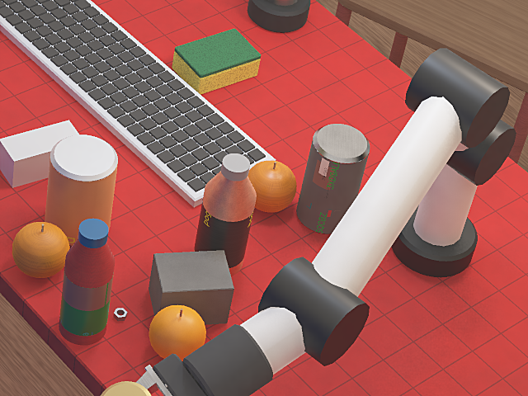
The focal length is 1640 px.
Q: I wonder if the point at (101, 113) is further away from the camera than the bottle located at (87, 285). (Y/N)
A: Y.
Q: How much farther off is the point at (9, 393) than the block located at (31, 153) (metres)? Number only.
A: 0.88
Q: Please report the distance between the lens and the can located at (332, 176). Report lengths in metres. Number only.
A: 1.85
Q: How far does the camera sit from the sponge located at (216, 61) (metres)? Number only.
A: 2.06
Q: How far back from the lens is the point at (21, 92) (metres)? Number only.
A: 2.02
